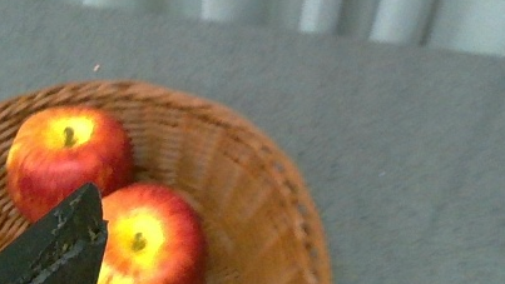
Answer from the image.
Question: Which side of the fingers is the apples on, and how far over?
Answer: Left 11.1 centimetres

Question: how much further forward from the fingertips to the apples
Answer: 13.8 centimetres

